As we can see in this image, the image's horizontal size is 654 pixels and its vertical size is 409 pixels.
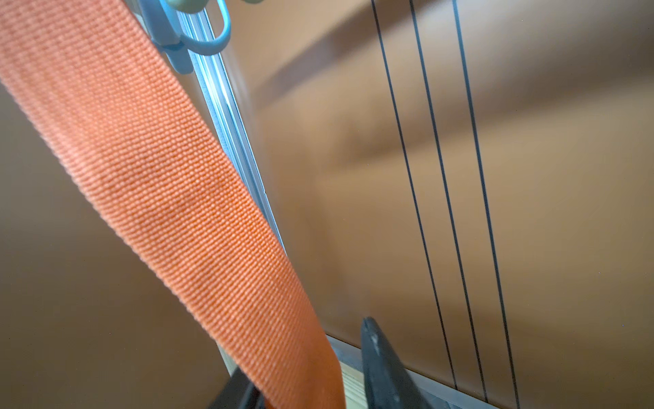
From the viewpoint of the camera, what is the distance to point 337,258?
1.380 ft

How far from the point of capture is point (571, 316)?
9.09 inches

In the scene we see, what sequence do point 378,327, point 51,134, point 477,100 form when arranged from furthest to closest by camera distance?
point 477,100, point 378,327, point 51,134

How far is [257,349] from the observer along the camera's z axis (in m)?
0.061

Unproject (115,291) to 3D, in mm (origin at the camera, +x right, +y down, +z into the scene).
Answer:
(-308, 129, 345)

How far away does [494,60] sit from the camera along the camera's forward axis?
0.675 feet

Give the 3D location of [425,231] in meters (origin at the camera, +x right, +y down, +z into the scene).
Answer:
(0.137, 0.038, 0.297)

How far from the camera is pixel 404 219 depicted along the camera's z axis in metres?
0.311

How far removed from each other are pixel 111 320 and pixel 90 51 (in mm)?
434

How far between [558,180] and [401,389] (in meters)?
0.249

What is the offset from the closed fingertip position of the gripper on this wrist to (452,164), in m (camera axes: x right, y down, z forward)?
(0.146, -0.087, 0.157)

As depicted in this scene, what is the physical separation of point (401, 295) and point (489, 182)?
0.661 feet

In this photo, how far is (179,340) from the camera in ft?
1.317

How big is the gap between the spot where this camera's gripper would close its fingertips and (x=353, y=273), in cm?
32.6

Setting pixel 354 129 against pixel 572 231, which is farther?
pixel 354 129

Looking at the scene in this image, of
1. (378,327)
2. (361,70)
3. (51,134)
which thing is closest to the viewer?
(51,134)

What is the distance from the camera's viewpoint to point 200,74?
45.4 cm

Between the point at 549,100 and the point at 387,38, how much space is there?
0.160 metres

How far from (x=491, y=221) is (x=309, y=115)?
27.2 cm

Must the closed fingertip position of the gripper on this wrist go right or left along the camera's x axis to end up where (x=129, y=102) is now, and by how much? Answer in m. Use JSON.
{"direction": "left", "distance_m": 0.047}

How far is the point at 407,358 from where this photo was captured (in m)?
0.393

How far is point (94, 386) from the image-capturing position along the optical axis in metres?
0.322

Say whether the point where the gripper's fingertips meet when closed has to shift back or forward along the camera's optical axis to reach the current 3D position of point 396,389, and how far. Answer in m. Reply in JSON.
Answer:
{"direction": "back", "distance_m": 0.035}

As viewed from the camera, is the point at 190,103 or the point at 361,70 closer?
the point at 190,103

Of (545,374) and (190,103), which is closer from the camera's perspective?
(190,103)

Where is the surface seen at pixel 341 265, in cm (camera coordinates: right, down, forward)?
(4.0, 11.2, 42.0)

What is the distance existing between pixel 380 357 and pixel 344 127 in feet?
0.952
